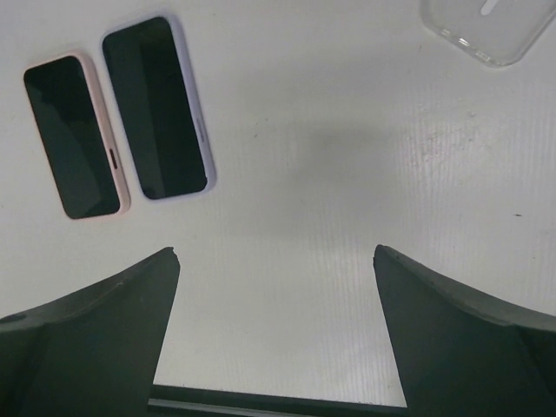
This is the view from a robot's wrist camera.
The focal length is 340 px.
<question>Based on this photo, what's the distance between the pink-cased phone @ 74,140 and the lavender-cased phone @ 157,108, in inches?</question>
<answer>Best guess: 3.7in.</answer>
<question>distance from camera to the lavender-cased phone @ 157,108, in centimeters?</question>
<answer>Depth: 28.9cm.</answer>
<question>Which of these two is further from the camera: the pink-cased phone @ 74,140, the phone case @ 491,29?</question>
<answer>I think the pink-cased phone.</answer>
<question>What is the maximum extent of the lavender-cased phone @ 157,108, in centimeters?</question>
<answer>I'd put the lavender-cased phone @ 157,108 at 14.8cm.</answer>
